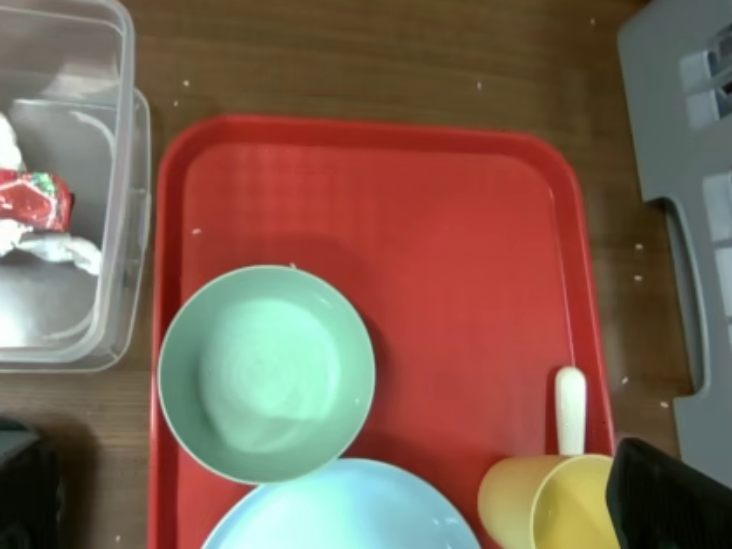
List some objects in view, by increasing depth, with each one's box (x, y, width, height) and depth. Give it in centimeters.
- green bowl: [157, 267, 218, 218]; 35.2 cm
- white handle utensil: [554, 366, 33, 91]; 38.6 cm

